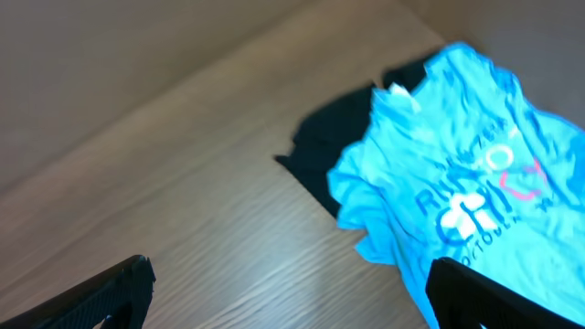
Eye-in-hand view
spatial distance point (230, 16) to point (476, 108) (centimetres): 42.8
which nearer point (249, 248) vs point (162, 89): point (249, 248)
camera-to-point (230, 16) distance (centimetres): 50.7
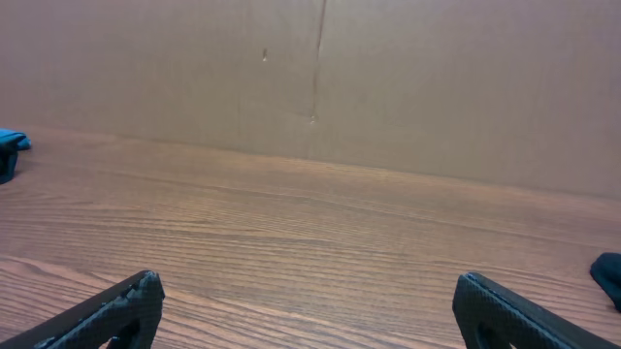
spatial distance point (519, 201) to point (50, 183) (centimetres): 77.9
which nearer point (568, 205) vs point (146, 95): point (568, 205)
camera-to-point (111, 84) distance (centimetres): 66.2
